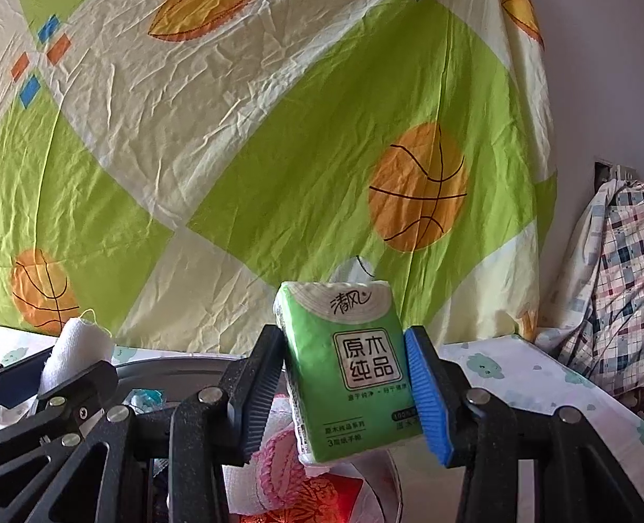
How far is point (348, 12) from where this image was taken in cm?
31.0

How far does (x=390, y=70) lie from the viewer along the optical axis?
0.34 m

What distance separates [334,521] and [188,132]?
383 millimetres

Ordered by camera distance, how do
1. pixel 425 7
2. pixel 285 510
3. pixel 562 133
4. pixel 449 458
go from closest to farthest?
pixel 449 458 → pixel 285 510 → pixel 425 7 → pixel 562 133

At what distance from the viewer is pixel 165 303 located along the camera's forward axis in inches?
15.42

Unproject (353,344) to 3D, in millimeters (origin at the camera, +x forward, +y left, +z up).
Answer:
(109, -11, -29)

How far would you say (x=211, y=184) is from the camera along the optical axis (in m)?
0.34

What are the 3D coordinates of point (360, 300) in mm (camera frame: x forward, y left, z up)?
(120, -14, -15)

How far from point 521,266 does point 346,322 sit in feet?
1.22

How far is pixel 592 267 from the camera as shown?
38.8 centimetres

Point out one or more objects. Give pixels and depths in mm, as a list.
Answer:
- red pouch (296, 519): 140 mm
- green tissue pack (349, 366): 104 mm

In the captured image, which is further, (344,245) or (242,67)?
(344,245)

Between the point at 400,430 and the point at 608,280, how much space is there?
530 millimetres

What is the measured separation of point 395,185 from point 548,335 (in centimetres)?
34.5

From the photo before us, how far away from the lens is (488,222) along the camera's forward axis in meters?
0.39

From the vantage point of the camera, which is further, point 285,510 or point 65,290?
point 65,290

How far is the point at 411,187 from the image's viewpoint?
379mm

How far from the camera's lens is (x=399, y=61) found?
34.2cm
